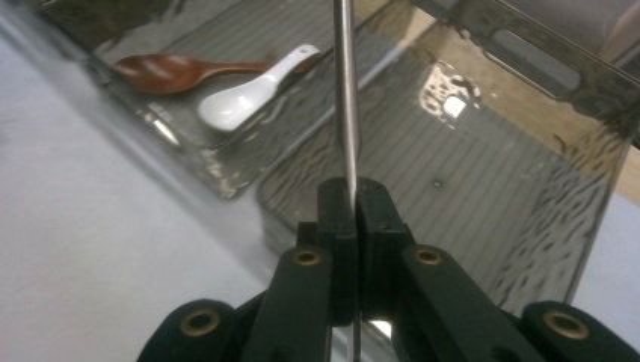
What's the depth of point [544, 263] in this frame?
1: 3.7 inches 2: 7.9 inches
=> 2
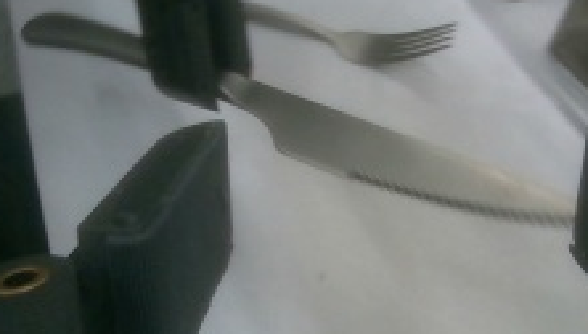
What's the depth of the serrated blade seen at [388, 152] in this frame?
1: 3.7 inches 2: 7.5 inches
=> 2
